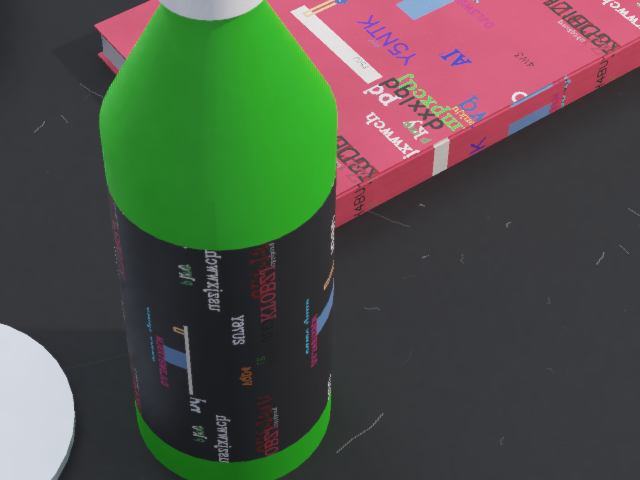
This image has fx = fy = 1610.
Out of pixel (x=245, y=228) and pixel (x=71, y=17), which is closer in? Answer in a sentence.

Pixel (x=245, y=228) is nearer the lens.

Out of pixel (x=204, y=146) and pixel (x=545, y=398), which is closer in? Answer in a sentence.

Pixel (x=204, y=146) is nearer the lens.

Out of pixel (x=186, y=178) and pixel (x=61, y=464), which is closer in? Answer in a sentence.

Pixel (x=186, y=178) is nearer the lens.

